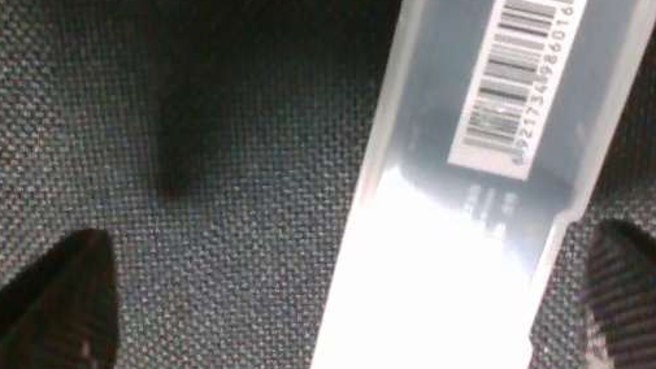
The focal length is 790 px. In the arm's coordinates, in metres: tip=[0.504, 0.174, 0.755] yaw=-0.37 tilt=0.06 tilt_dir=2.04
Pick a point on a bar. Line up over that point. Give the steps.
Bar: at (522, 99)
Where the gripper would land: (343, 233)
Gap right in the picture ~ 0.028 m
Gap up in the picture ~ 0.027 m
Picture right, in the arm's axes = (cos(yaw), sin(yaw)) = (cos(-0.37), sin(-0.37)) = (0.932, -0.362)
Picture up, in the arm's axes = (-sin(yaw), cos(yaw)) = (0.362, 0.932)
Move = gap right * picture right + gap up * picture up = 0.028 * (0.932, -0.362) + 0.027 * (0.362, 0.932) = (0.036, 0.015) m
New position = tip + move = (0.504, 0.174) + (0.036, 0.015) = (0.540, 0.189) m
Distance to move = sqrt(0.036**2 + 0.015**2) = 0.039 m
Lined up to begin with (within 0.02 m)? 0.039 >= 0.02, so no
